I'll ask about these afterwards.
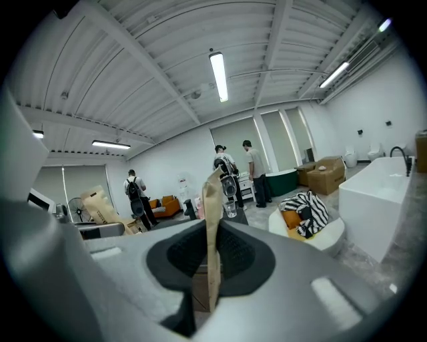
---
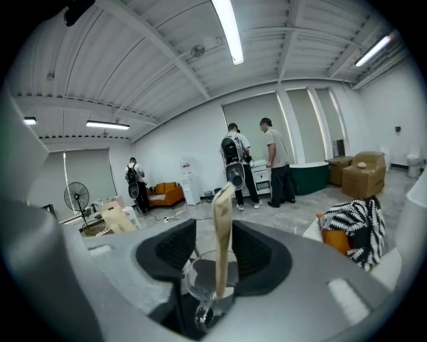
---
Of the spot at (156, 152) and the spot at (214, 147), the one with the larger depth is the spot at (156, 152).
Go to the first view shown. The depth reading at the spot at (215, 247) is 10 centimeters.
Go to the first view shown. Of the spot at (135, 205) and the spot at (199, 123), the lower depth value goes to the spot at (135, 205).
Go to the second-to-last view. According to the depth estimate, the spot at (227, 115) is 326 centimeters from the camera.
